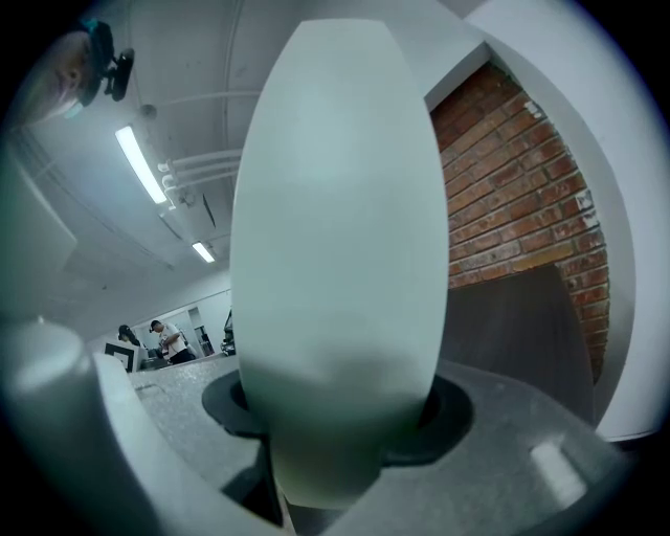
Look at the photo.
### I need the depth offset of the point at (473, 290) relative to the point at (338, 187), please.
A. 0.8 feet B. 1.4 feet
B.

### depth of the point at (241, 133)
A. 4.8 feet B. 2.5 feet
A.

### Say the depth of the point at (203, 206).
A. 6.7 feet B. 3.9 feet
A.

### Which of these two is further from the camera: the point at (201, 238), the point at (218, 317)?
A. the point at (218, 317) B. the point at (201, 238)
A.

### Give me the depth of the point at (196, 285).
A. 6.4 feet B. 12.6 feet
B.

